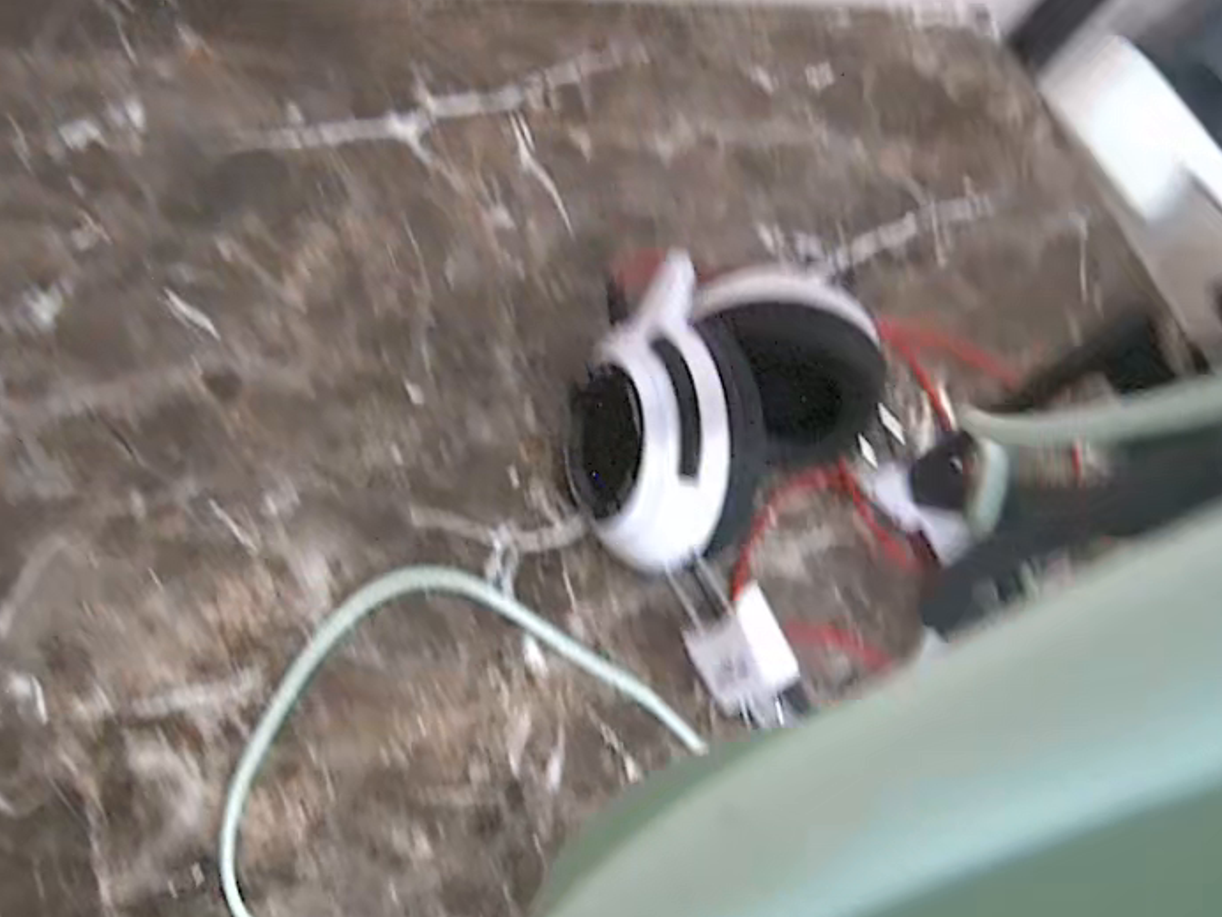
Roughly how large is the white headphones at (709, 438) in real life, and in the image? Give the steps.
Real size ≈ 13.6 cm
Edges: (659, 573), (774, 267)
Size in pixels = √((774 - 659)² + (573 - 267)²) = 327 px
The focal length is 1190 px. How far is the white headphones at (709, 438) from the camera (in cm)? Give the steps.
Distance from the camera = focal length × real size / size in pixels = 1190 × 13.6 / 327 = 49.5 cm
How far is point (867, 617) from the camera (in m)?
0.565
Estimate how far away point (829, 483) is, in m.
0.598
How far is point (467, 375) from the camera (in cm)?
55.4
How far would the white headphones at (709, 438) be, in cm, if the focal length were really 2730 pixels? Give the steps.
Distance from the camera = focal length × real size / size in pixels = 2730 × 13.6 / 327 = 113.5 cm
